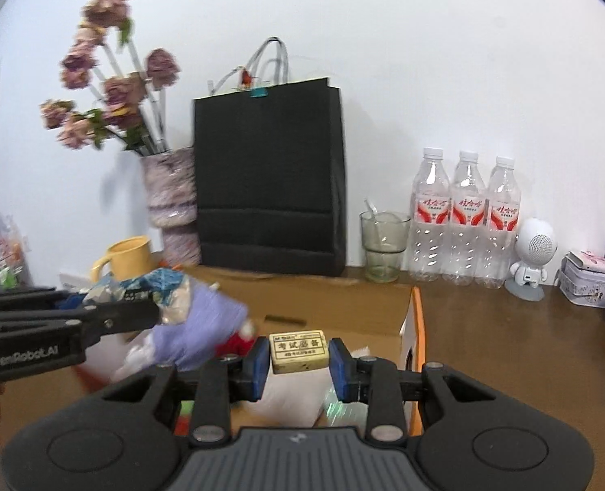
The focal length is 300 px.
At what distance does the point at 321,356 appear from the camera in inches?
5.20

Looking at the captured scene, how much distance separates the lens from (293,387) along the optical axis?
0.751ft

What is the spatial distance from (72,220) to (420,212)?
3.599 ft

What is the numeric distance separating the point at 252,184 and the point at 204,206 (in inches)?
4.09

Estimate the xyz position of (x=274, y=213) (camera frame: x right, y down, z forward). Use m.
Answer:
(-0.044, -0.051, 0.477)

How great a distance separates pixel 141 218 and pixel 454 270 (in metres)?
0.76

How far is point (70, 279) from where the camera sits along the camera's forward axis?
99.1 cm

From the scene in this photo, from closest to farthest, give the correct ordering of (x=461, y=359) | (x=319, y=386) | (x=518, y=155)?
(x=319, y=386) < (x=461, y=359) < (x=518, y=155)

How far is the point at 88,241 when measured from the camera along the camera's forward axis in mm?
864

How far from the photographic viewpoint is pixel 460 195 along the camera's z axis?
43.2 centimetres

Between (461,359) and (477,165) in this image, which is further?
(477,165)

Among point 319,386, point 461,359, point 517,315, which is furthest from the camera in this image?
point 517,315

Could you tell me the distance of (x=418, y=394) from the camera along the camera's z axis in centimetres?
8.3

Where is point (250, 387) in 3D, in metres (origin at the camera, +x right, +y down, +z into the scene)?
(-0.016, 0.044, 0.085)

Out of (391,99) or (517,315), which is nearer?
(517,315)

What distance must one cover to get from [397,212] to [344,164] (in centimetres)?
12.8

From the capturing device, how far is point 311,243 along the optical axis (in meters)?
0.47

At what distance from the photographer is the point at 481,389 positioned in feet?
0.22

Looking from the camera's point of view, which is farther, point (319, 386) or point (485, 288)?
point (485, 288)

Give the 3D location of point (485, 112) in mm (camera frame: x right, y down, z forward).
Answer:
(309, -234, 413)

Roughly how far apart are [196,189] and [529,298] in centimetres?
61.7

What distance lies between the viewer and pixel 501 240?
427 millimetres

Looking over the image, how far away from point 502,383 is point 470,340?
8.5 cm
